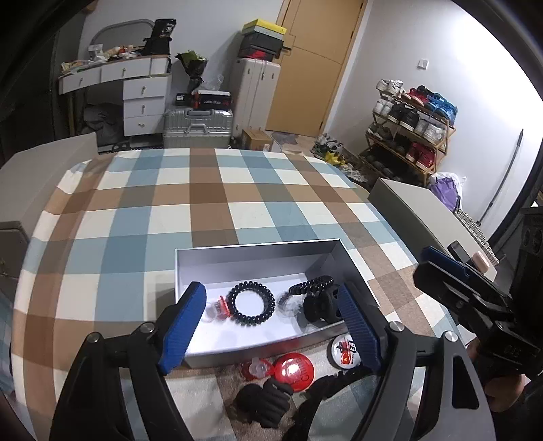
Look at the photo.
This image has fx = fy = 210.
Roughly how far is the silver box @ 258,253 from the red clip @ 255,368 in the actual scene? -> About 11.3 cm
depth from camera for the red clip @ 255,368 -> About 15.7 cm
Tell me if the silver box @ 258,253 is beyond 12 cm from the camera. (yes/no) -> Yes
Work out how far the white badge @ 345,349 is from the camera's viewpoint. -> About 19.4 cm
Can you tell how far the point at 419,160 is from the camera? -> About 109.5 cm
